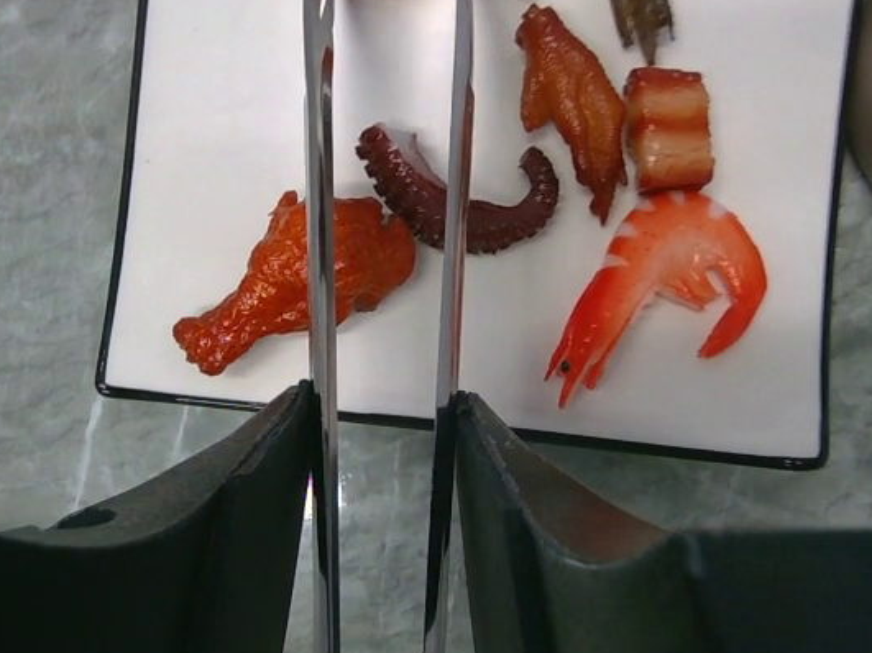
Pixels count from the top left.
Relative to the shrimp located at [659, 281], is the camera's pointing error a rightward one?
Answer: no
Say the pork cube located at [667, 127] is blown rightward. Does it drift toward the middle or the edge of the image?
Answer: the edge
